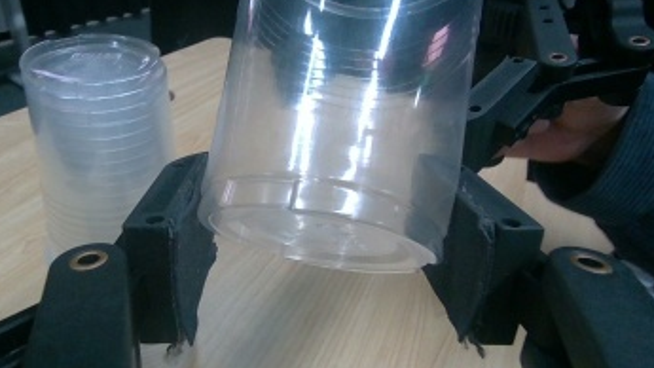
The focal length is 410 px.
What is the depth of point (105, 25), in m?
2.383
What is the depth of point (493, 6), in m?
0.162
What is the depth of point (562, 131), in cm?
20.9
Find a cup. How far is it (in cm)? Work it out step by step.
Pixel: (91, 74)
Edge pixels: (36, 151), (171, 132)
Size in pixels = √((171 − 36)² + (151 − 132)²) = 136 px
Physical size ≈ 5.0 cm
Depth = focal length × physical size / size in pixels = 410 × 5.0 / 136 = 15.1 cm
